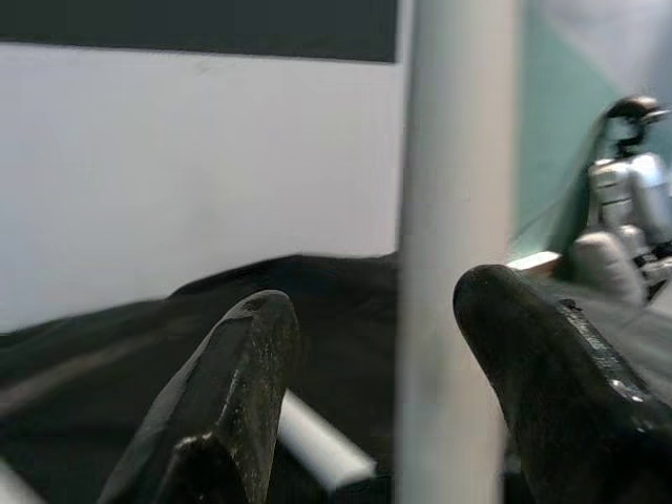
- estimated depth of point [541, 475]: 3 inches
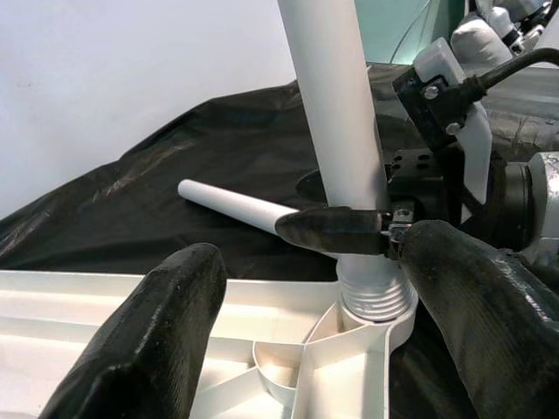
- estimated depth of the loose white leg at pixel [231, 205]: 15 inches
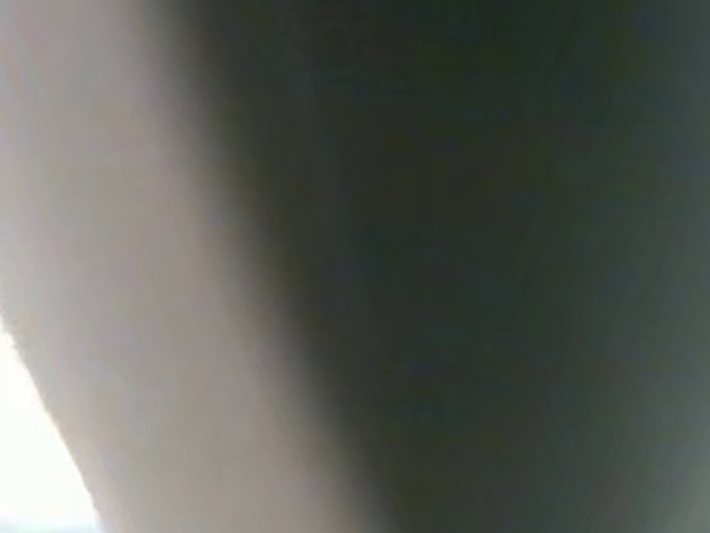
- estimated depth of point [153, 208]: 2 inches
